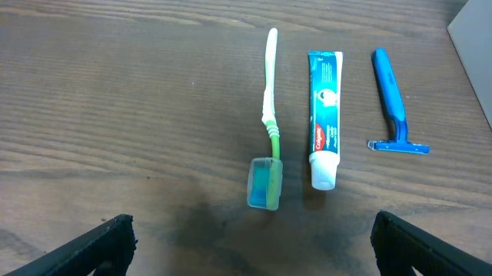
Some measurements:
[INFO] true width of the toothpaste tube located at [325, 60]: 2 cm
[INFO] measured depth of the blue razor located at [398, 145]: 19 cm
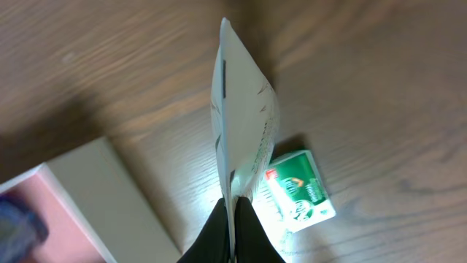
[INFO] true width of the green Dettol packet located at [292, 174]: 5 cm
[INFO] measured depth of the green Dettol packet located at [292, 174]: 25 cm
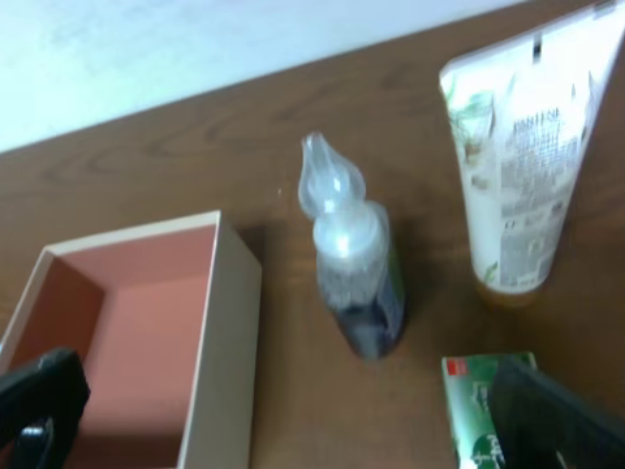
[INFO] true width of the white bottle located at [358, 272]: 4 cm
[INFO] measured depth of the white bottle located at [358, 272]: 25 cm
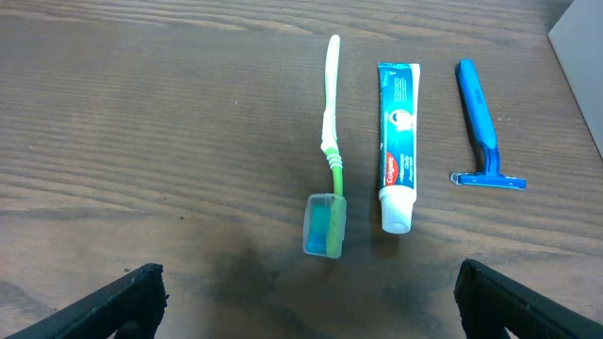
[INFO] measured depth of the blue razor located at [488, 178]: 19 cm
